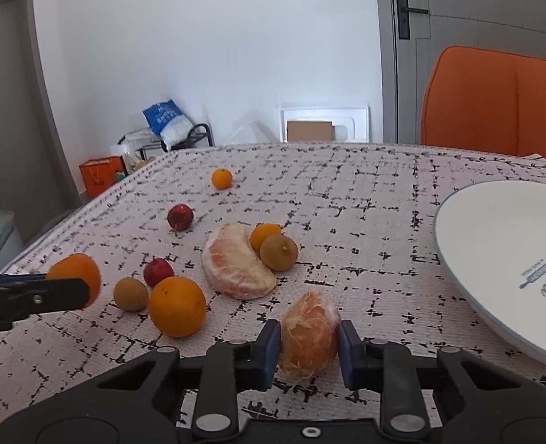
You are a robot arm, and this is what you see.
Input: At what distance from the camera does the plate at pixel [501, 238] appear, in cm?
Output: 21.2 cm.
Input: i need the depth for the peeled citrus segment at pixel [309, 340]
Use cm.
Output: 12.1 cm.
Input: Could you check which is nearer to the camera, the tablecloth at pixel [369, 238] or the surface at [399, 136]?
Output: The tablecloth at pixel [369, 238].
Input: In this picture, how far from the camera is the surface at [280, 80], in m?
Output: 1.649 m.
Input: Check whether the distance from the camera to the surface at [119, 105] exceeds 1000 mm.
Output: Yes.
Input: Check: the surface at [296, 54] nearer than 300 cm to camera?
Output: Yes.
